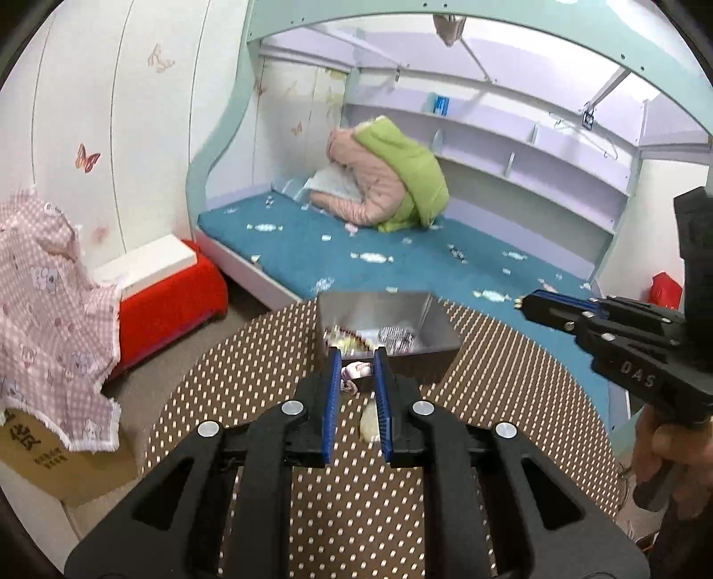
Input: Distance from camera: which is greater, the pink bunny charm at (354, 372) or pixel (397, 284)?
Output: pixel (397, 284)
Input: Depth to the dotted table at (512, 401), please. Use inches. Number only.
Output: 11.2
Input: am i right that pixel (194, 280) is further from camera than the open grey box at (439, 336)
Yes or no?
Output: yes
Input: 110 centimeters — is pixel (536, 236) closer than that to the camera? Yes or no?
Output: no
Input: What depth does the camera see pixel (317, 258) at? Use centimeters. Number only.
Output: 103.9
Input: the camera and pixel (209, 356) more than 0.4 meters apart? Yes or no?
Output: no
